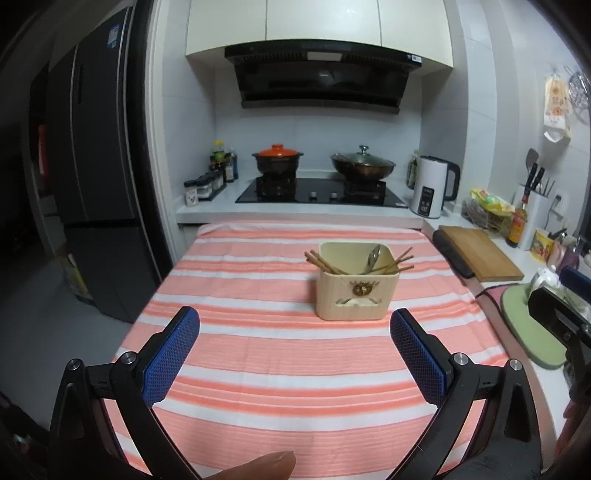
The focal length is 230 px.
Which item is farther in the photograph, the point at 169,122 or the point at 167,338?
the point at 169,122

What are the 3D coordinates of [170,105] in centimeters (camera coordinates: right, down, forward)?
(-49.9, -56.6, 70.3)

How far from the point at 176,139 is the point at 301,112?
0.719m

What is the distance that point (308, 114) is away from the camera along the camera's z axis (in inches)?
45.55

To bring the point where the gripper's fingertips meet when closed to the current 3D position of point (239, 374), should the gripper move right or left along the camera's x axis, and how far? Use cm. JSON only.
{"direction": "left", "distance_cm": 9.3}

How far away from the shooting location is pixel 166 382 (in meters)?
0.070

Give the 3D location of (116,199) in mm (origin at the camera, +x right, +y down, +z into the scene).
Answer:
(-797, -202, 786)

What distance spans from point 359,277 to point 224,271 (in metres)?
0.375

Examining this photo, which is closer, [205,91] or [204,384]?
[204,384]

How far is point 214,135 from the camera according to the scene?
1.204 meters

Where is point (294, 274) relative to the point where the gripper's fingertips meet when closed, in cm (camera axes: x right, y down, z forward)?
(0.3, 4.6, 47.0)

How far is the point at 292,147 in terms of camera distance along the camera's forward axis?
1264 mm

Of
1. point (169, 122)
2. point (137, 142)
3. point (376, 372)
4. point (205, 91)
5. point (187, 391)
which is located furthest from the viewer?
point (205, 91)

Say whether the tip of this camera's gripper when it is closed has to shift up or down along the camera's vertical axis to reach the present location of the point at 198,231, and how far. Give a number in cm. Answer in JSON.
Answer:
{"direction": "up", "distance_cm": 8.3}

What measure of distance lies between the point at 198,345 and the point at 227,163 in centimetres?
106.3

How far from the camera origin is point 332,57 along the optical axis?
0.776 m

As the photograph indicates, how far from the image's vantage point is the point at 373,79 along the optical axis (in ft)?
2.877

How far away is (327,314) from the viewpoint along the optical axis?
0.454m

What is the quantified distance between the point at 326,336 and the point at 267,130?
1183 mm

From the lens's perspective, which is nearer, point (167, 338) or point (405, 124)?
point (167, 338)

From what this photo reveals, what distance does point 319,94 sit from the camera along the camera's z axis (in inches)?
39.81

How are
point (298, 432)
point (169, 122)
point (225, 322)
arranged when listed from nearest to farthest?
point (298, 432) < point (225, 322) < point (169, 122)

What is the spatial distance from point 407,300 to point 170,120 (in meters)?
1.035

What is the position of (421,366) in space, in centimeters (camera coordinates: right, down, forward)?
(5.2, 5.0, 7.3)

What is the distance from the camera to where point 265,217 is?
84.6cm

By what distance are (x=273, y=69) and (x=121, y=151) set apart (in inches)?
31.50

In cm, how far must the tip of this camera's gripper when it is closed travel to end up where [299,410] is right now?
27.7
